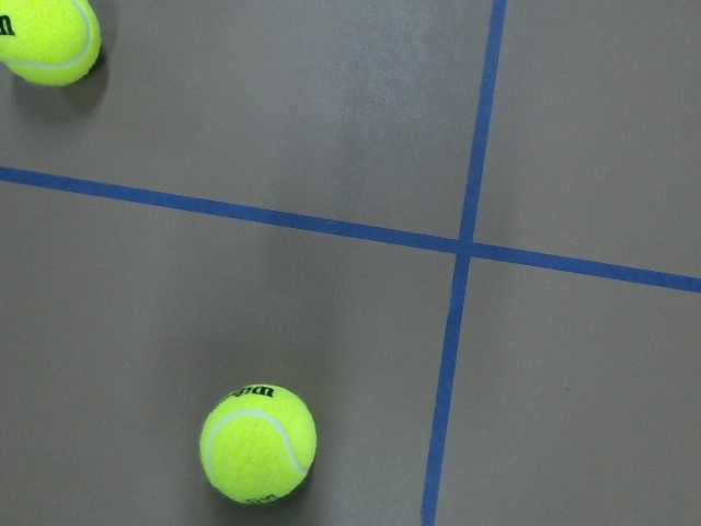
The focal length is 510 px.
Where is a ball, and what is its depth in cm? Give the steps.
Position in the image: (259, 435)
Opposite edges: (257, 385), (257, 503)
Span in the image = 503 - 385 = 118 px
True span ≈ 6.6 cm
Distance from the camera = focal length * true span / span in the image = 510 * 6.6 / 118 = 28.5 cm
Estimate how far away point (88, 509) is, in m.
0.34
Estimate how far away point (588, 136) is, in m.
0.36
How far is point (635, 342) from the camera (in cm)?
34.9
